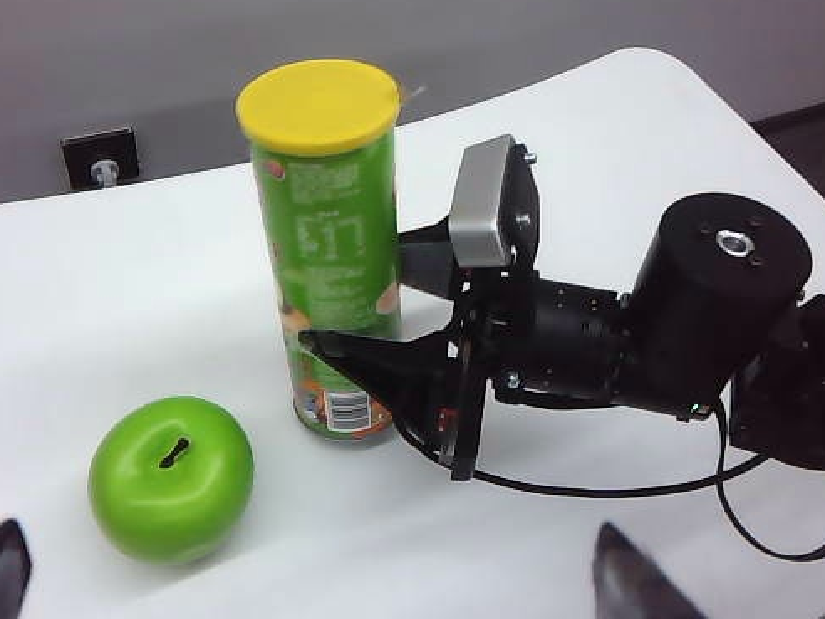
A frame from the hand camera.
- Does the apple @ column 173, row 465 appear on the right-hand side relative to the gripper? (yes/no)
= No
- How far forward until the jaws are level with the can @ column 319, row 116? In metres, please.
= 0.223
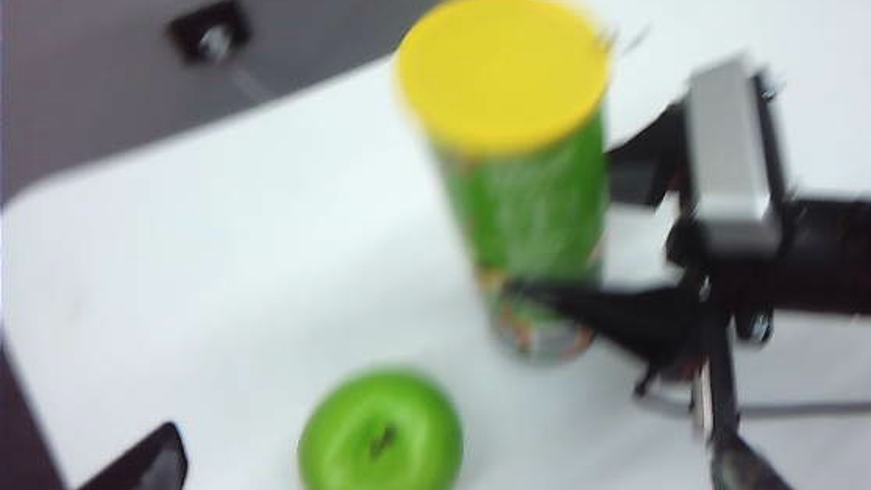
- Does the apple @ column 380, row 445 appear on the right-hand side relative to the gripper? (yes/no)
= No
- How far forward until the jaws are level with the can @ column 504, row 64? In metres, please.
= 0.148
